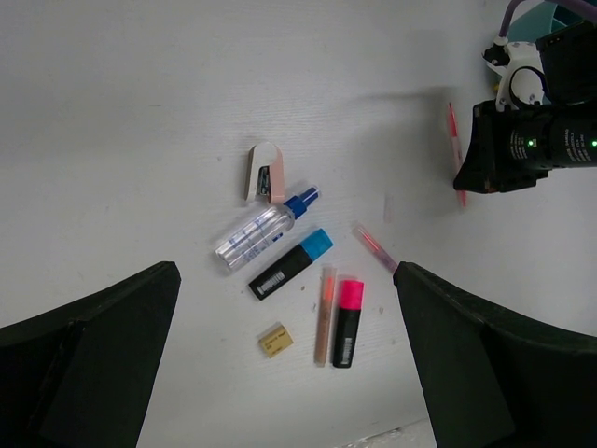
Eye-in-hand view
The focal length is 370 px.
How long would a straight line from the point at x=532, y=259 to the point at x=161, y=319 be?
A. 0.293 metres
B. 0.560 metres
B
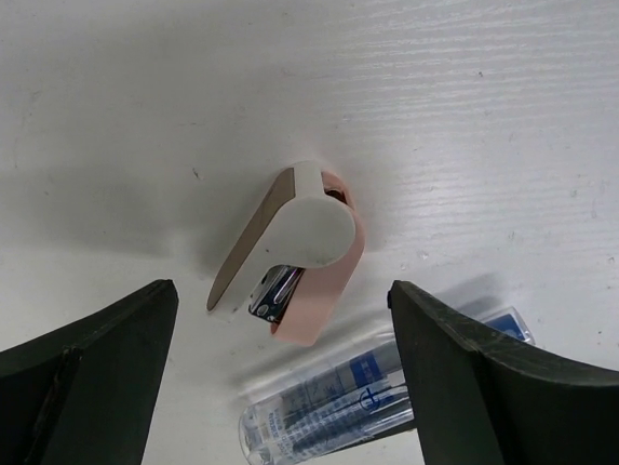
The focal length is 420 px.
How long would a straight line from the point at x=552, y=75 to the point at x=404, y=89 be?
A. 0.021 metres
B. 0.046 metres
B
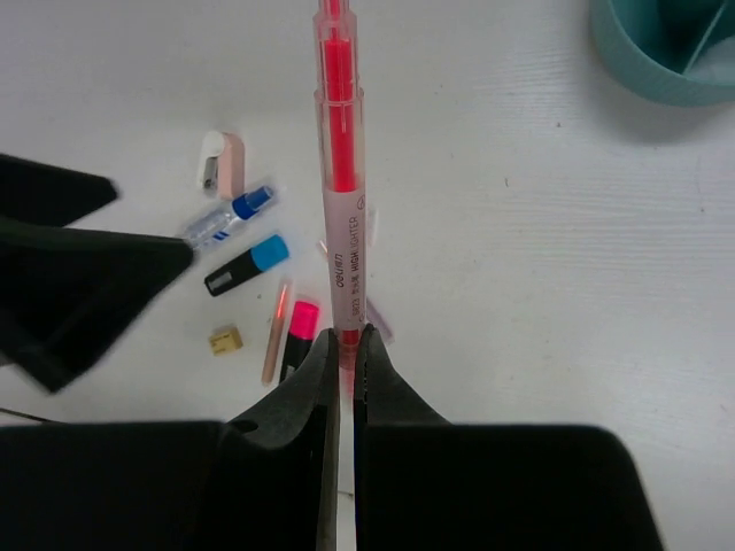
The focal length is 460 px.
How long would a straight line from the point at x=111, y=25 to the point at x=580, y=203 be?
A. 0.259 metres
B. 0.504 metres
B
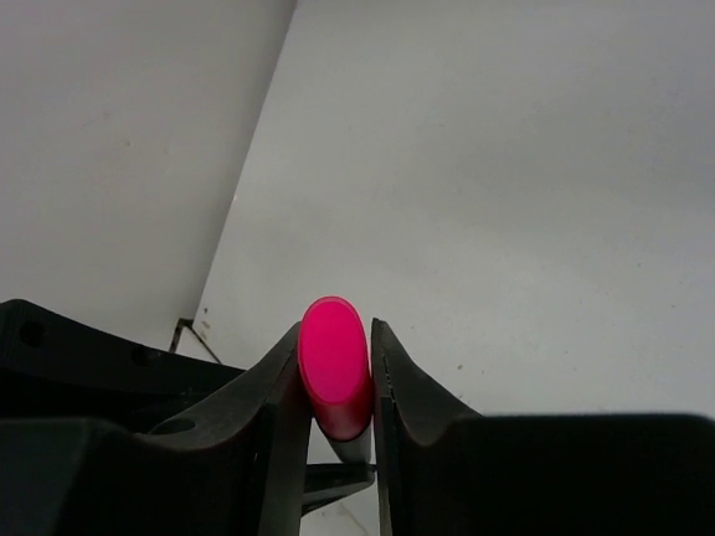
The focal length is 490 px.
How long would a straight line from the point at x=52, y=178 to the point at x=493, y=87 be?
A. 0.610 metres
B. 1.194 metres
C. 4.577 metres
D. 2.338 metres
A
